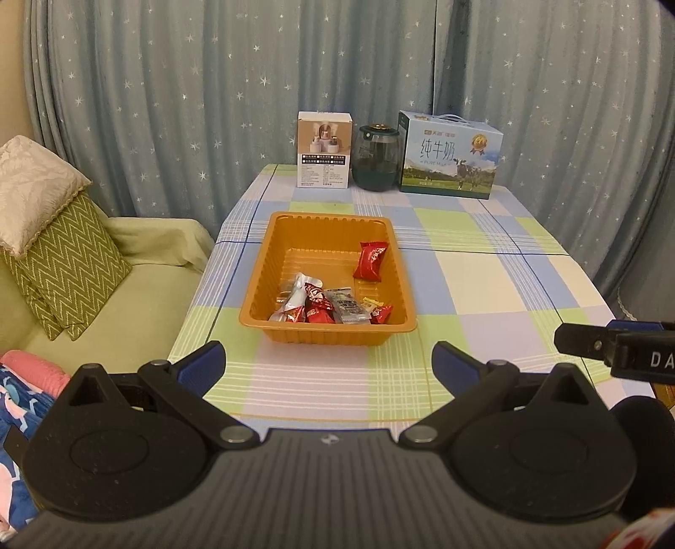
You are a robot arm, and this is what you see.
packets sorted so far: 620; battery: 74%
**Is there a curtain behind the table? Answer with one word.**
Yes

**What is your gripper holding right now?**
My gripper is not holding anything.

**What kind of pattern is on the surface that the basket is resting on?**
A checked, plaid pattern

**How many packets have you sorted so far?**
620 packets

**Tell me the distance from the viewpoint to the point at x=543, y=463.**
approximately 4.2 cm

